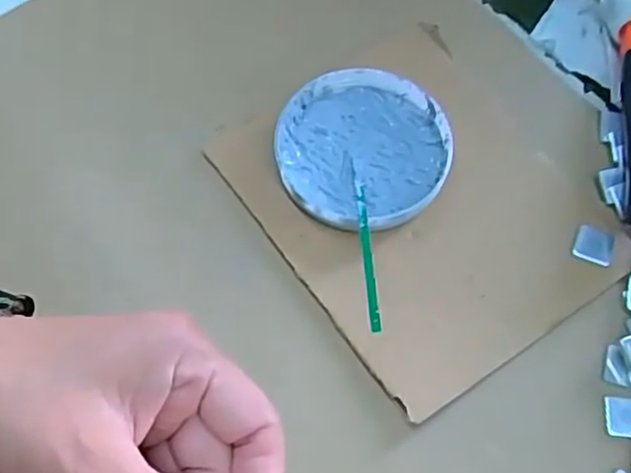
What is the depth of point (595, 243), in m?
0.371
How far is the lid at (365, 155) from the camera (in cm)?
39.3
